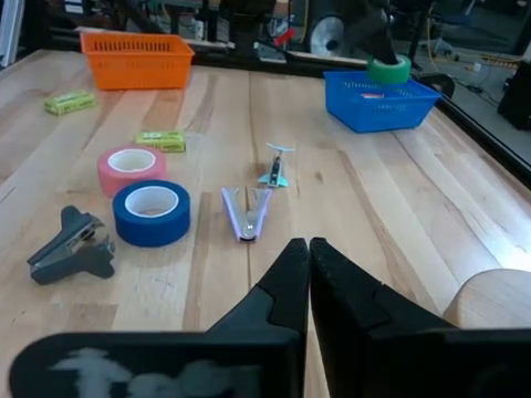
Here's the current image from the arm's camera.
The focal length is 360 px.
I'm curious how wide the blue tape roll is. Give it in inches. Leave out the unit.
2.2

